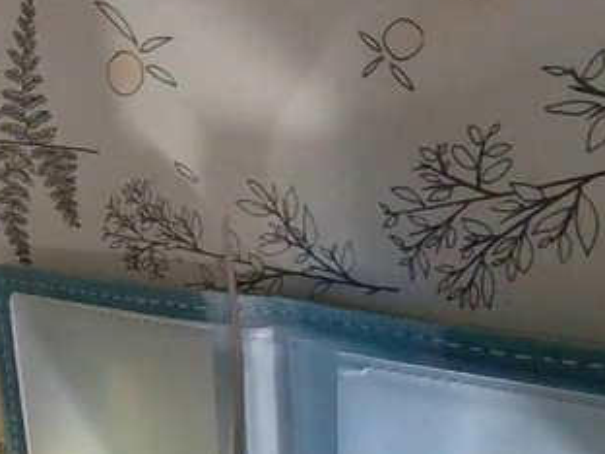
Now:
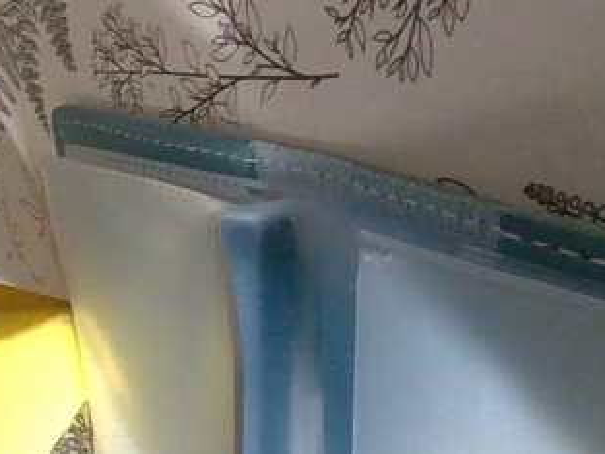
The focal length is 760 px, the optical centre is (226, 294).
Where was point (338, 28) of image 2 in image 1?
[402, 253]
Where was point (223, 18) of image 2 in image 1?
[276, 220]
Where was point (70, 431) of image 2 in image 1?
out of view
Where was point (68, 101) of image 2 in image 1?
[65, 253]
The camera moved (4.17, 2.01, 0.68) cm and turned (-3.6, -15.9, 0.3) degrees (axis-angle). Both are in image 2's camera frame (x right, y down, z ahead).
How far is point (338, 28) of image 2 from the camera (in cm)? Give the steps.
Match in image 1: (402, 253)
Lens distortion: small
Corrected for the turn = (402, 253) rotated by (3.6, 15.9, -0.3) degrees = (648, 196)
Shift in x = 648 - 338 = 310 px
Pixels from centre = 648 - 226 = 422 px
Depth = (focal length × move right - pixels from centre × move ahead) / shift = (760 × 4.17 - 422 × 0.68) / 310 = (3169.2 - 286.96) / 310 = 2882.24 / 310 = 9.3 cm
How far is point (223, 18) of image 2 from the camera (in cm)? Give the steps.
Match in image 1: (276, 220)
Lens distortion: small
Corrected for the turn = (276, 220) rotated by (3.6, 15.9, -0.3) degrees = (499, 164)
Shift in x = 499 - 223 = 276 px
Pixels from centre = 499 - 226 = 273 px
Depth = (focal length × move right - pixels from centre × move ahead) / shift = (760 × 4.17 - 273 × 0.68) / 276 = (3169.2 - 185.64) / 276 = 2983.56 / 276 = 10.8 cm
